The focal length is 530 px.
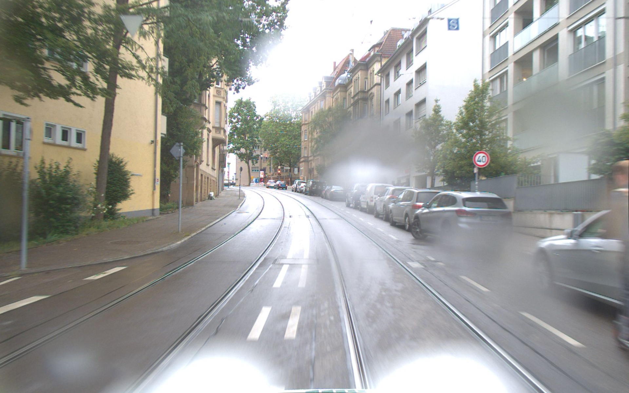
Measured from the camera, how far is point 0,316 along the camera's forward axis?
6530 millimetres

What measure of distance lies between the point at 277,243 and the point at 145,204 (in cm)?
1215

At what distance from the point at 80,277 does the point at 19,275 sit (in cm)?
143

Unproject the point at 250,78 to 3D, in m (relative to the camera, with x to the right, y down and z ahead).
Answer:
(-4.72, -7.46, 35.93)

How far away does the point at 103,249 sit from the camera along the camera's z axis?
13217 millimetres

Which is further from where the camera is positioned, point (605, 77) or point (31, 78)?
point (605, 77)

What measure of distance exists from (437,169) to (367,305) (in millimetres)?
29235

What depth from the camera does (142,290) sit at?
26.7 feet

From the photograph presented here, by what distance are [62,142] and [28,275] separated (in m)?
11.4

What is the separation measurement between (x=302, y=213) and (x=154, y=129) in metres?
9.71

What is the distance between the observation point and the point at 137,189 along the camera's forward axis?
2436 centimetres

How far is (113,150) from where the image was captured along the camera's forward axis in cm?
2270

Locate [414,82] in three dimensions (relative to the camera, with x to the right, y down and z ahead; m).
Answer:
(8.49, -9.52, 47.48)

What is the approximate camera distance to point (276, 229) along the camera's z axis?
791 inches

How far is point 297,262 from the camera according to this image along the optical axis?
11469mm

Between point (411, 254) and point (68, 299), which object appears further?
point (411, 254)

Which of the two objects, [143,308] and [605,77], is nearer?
[143,308]

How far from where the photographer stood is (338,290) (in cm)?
816

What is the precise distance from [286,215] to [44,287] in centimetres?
2125

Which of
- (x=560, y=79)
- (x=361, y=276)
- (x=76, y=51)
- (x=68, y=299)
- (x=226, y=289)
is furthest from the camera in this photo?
(x=560, y=79)

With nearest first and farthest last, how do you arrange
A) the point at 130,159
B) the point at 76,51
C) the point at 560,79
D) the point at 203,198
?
the point at 76,51, the point at 130,159, the point at 560,79, the point at 203,198

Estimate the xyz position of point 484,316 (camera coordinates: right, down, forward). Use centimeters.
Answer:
(209, 149, 672)

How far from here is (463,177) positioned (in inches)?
1136
